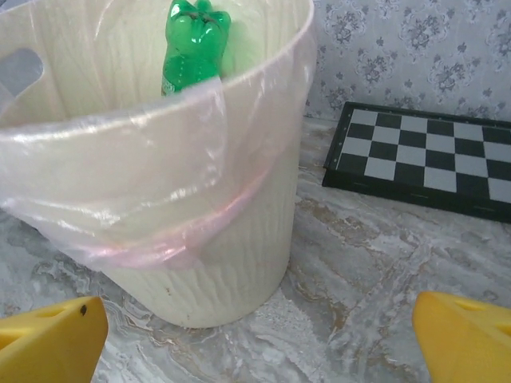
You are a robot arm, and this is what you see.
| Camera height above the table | 36.9 cm |
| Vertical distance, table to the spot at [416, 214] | 0.0 cm |
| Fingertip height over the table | 27.6 cm |
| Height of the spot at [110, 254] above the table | 20.4 cm |
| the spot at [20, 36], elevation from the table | 27.9 cm |
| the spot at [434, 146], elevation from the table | 4.1 cm |
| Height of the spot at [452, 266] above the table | 0.0 cm |
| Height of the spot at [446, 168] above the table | 4.1 cm |
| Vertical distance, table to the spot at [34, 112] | 22.3 cm |
